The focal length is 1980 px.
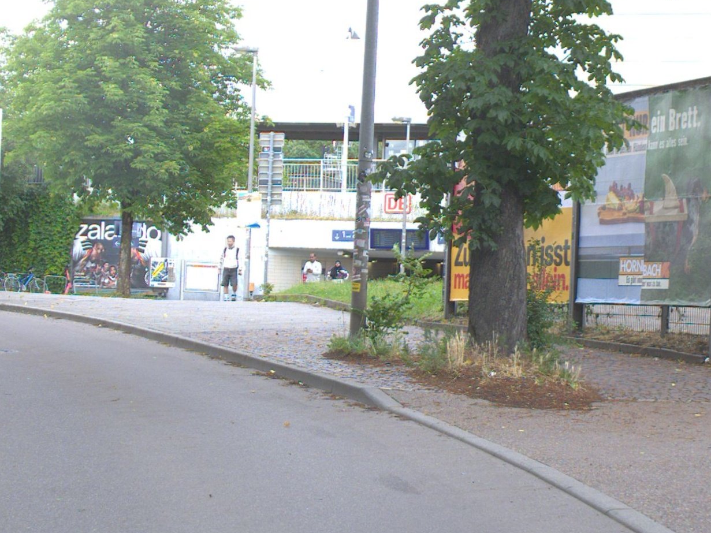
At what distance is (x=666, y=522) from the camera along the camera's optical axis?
1072cm

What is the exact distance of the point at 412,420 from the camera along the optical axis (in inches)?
666

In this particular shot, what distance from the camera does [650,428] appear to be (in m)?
16.0

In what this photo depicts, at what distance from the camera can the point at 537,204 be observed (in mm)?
19655

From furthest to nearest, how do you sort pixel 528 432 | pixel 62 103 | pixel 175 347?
pixel 62 103 → pixel 175 347 → pixel 528 432

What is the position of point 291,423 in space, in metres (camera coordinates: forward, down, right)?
(16.78, 1.32, -0.54)

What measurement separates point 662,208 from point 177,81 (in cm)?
3083

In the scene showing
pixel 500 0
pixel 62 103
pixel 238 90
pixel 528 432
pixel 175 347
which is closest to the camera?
pixel 528 432

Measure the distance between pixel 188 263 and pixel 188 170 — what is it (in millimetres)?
15478

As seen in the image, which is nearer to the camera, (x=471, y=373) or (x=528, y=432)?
(x=528, y=432)

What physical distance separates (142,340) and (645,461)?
15.5 metres

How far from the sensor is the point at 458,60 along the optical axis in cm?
2023

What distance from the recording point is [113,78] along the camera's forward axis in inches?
2150

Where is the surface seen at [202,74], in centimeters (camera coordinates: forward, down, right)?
(5796, -558, -449)

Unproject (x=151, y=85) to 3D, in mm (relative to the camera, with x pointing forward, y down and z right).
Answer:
(53643, -4875, -5522)

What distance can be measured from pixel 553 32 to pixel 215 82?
3728 centimetres

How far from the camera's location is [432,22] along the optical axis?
2027 centimetres

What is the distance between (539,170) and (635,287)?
568 cm

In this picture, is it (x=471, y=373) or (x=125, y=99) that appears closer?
(x=471, y=373)

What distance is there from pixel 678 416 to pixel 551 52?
4.14m

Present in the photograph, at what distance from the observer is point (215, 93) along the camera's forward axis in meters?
55.9

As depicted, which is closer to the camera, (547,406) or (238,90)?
(547,406)

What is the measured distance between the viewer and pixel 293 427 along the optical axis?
1640 centimetres
